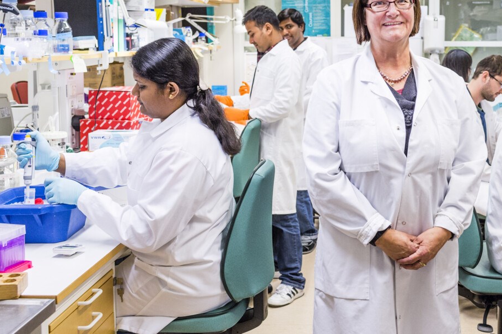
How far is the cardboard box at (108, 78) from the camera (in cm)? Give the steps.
Edges: (83, 77), (123, 73)
Physical span ≈ 27.0 cm
Span in the image = √((123 - 83)² + (77 - 73)²) = 40 px
Focal length ≈ 650 px
Distance = focal length · physical span / span in the image = 650 · 27.0 / 40 = 438.8 cm
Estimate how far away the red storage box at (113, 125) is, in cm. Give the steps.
Edges: (79, 126), (140, 126)
Physical span ≈ 30.8 cm
Span in the image = 140 - 79 = 61 px
Distance = focal length · physical span / span in the image = 650 · 30.8 / 61 = 328.2 cm
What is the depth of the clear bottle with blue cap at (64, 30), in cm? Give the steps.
Edges: (62, 11), (62, 53)
Physical span ≈ 17.8 cm
Span in the image = 53 - 11 = 42 px
Distance = focal length · physical span / span in the image = 650 · 17.8 / 42 = 275.5 cm
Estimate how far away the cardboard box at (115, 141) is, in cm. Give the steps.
Edges: (88, 141), (137, 133)
Physical span ≈ 23.2 cm
Span in the image = √((137 - 88)² + (141 - 133)²) = 50 px
Distance = focal length · physical span / span in the image = 650 · 23.2 / 50 = 301.6 cm
